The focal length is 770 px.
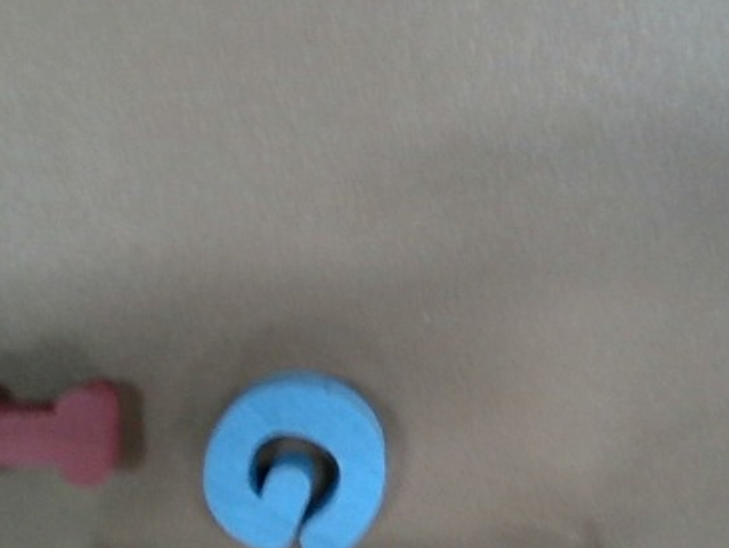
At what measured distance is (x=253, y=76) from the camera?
0.134 m

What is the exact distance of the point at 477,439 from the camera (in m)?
0.140

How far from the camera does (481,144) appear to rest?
0.134 meters

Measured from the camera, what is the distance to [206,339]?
14.0 centimetres

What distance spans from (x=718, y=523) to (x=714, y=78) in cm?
8.1

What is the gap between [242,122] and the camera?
0.444 feet

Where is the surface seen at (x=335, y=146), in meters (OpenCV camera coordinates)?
(-0.005, -0.022, 0.135)

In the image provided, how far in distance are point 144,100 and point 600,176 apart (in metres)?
0.080

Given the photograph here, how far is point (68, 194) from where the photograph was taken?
0.451 ft

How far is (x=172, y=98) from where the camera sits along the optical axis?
13.5 centimetres

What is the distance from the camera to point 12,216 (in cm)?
13.8

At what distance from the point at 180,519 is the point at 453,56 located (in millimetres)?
97

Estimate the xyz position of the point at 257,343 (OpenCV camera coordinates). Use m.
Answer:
(-0.019, 0.013, 0.139)

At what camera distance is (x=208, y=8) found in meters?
0.134

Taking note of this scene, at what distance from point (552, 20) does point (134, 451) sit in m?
0.107

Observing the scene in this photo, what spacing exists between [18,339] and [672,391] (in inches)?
4.66

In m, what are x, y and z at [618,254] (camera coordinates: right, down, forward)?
(0.045, -0.004, 0.135)
